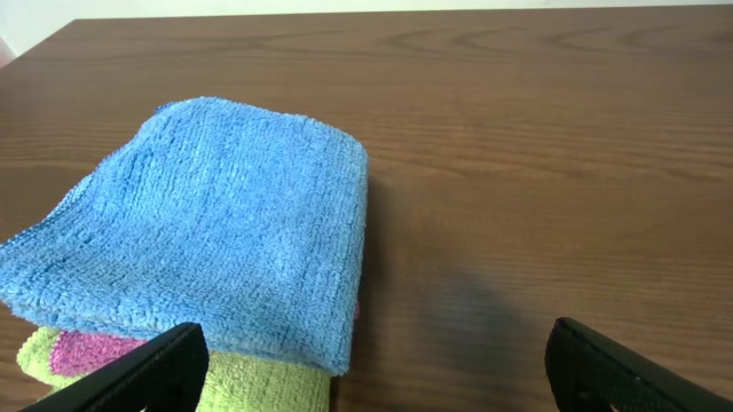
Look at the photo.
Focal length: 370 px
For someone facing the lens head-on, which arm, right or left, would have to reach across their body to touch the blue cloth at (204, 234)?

left

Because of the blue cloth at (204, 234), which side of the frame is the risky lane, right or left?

left

